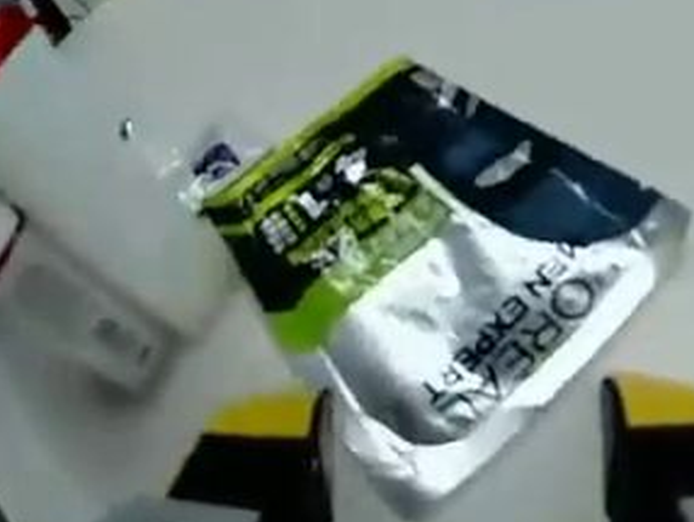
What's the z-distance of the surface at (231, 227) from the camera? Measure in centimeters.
21.1

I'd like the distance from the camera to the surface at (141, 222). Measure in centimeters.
15.6

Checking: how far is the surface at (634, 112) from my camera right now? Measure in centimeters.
15.5

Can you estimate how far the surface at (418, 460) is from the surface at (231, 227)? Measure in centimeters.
12.3

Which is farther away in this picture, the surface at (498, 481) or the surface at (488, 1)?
surface at (488, 1)

